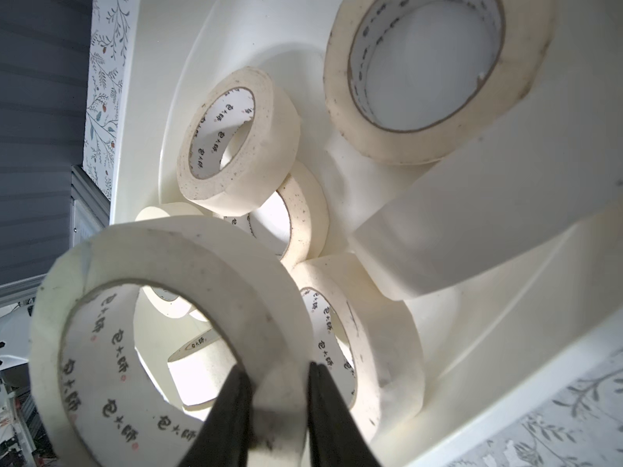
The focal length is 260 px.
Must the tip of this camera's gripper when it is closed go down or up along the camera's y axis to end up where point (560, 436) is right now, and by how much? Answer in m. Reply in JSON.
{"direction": "down", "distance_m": 0.079}

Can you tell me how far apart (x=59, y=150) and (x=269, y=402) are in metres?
0.630

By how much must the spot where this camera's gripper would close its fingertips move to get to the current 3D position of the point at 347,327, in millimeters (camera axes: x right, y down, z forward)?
(31, 3, 67)

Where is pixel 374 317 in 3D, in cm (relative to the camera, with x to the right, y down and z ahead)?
(3.5, 4.4, 15.5)

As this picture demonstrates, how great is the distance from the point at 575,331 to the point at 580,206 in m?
0.055

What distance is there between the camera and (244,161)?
0.613 feet

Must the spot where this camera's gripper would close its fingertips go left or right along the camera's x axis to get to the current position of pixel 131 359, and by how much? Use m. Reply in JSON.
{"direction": "left", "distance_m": 0.076}

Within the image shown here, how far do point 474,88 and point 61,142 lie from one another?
63.8 centimetres

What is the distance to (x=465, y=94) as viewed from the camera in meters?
0.183

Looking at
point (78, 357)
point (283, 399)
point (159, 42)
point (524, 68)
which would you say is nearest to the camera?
point (283, 399)

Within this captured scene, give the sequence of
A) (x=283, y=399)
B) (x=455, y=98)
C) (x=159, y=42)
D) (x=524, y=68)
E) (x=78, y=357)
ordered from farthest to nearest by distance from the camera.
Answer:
(x=159, y=42)
(x=455, y=98)
(x=524, y=68)
(x=78, y=357)
(x=283, y=399)

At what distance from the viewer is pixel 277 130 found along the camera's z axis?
0.192 m

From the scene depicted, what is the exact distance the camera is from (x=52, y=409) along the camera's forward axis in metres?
0.090

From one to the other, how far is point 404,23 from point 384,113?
0.181 ft

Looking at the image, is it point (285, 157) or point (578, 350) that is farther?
point (285, 157)

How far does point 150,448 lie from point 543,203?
164 millimetres

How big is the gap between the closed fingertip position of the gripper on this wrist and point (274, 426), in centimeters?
2.0

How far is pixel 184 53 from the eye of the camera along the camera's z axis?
9.66 inches

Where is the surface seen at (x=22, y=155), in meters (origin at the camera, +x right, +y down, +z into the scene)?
(-0.513, -0.129, 0.406)

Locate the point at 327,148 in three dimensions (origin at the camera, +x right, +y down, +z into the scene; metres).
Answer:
(0.012, -0.070, 0.234)

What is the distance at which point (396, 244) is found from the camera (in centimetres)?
11.0

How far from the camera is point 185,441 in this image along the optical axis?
0.361 feet

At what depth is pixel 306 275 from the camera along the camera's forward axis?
19.6cm

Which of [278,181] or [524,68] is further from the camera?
[278,181]

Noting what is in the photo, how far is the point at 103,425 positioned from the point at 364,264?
0.131 meters

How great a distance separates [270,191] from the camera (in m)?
0.209

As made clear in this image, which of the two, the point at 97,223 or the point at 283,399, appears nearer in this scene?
the point at 283,399
